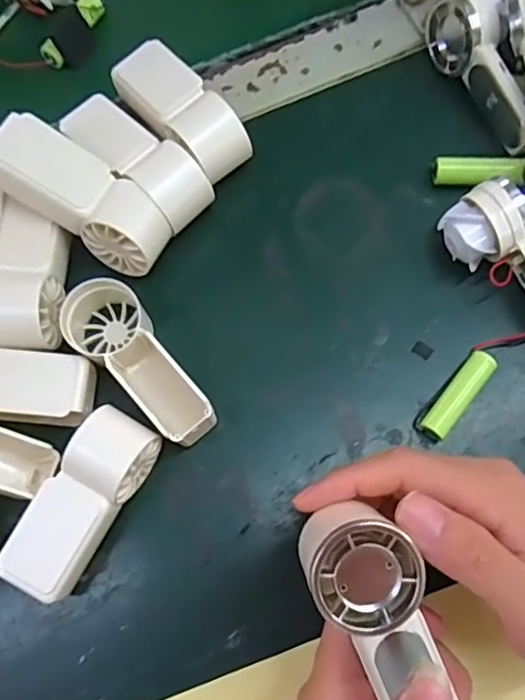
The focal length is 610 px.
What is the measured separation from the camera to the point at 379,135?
362mm

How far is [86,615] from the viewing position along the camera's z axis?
0.973ft

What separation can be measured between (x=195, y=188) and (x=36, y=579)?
210mm

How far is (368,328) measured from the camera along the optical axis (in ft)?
1.08

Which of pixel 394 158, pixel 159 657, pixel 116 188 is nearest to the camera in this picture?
pixel 159 657

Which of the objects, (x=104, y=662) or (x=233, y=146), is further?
(x=233, y=146)

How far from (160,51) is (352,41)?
0.389 feet

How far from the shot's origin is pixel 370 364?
325mm

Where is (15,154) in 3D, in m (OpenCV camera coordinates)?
(-0.119, -0.093, 0.308)

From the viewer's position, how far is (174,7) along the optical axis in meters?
0.50

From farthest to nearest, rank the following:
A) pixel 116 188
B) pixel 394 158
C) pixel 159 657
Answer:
1. pixel 394 158
2. pixel 116 188
3. pixel 159 657

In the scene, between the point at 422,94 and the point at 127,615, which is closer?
the point at 127,615

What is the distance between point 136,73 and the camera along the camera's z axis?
1.181 ft

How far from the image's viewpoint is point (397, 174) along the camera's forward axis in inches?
13.94

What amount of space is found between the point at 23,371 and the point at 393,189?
0.744 ft

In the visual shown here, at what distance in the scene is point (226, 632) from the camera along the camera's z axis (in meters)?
0.29

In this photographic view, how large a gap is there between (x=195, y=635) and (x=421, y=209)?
0.849ft

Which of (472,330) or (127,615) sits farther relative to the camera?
(472,330)

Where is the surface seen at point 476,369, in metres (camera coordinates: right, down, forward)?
(0.110, 0.011, 0.308)

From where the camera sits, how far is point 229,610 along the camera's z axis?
291 mm

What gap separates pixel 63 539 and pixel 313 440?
0.13 metres

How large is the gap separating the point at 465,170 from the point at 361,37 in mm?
119

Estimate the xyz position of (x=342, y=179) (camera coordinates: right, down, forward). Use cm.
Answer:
(4.6, -9.5, 35.2)
